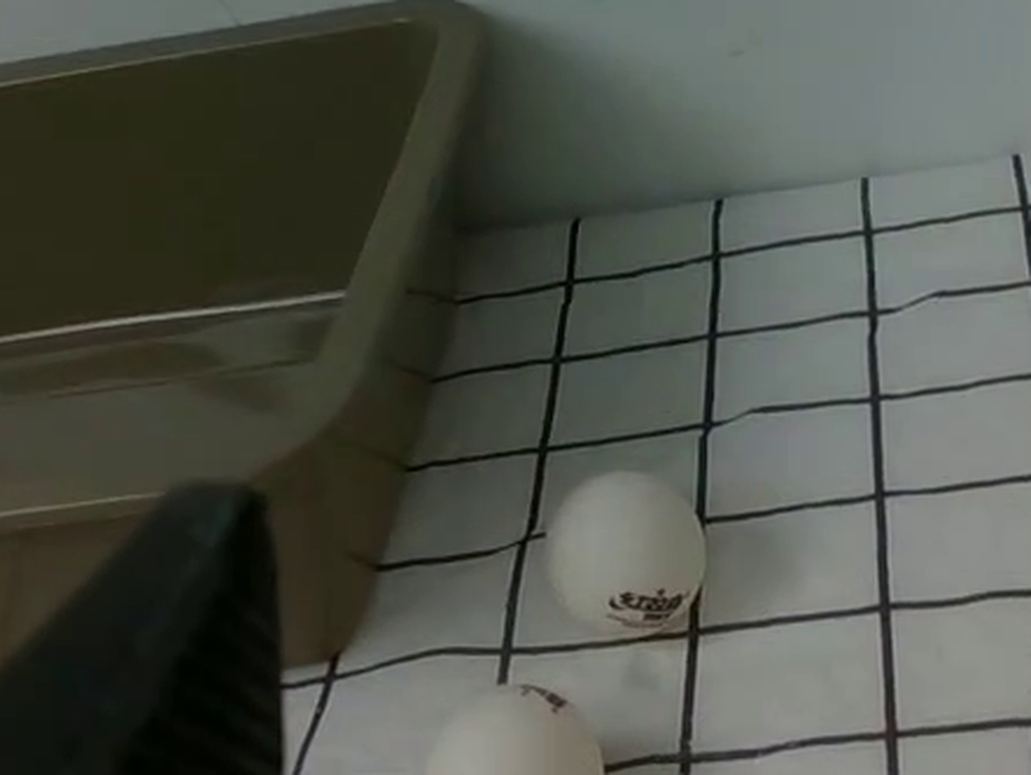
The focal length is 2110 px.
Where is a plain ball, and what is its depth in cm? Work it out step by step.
Location: (626, 533)
Edges: (546, 552), (705, 552)
Size in pixels = 705 - 546 = 159 px
True size: about 4.0 cm
Distance from the camera = focal length * true size / size in pixels = 2110 * 4.0 / 159 = 53.1 cm
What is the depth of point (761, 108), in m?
0.687
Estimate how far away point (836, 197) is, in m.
0.688
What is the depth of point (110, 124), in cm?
70.0
